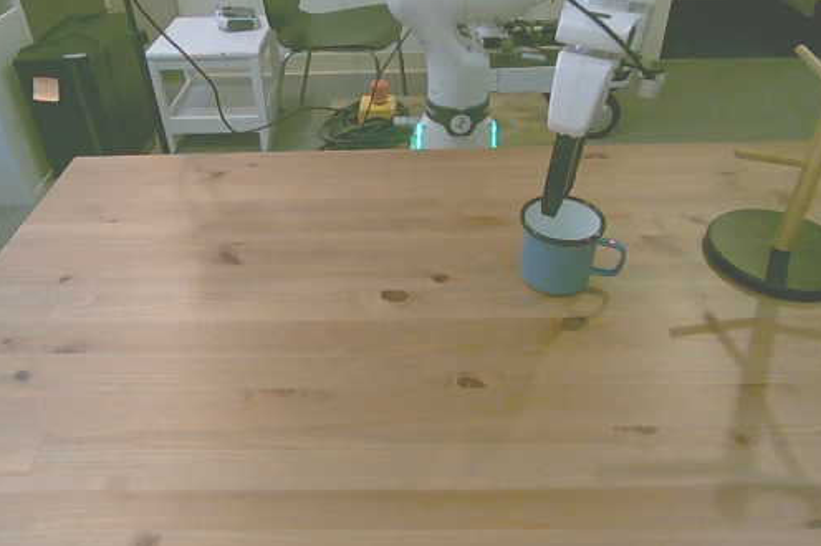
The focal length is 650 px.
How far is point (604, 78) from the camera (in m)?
0.583
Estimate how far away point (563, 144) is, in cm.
64.5
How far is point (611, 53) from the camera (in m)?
0.582
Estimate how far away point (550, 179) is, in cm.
66.9
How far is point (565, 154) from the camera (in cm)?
65.0
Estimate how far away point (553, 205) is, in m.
0.680
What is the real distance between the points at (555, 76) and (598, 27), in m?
0.059
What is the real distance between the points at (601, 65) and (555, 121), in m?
0.064
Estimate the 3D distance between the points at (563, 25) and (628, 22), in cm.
6.2
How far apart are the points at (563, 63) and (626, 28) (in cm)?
6.6
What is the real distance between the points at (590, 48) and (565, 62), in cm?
2.4
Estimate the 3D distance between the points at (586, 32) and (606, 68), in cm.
3.8
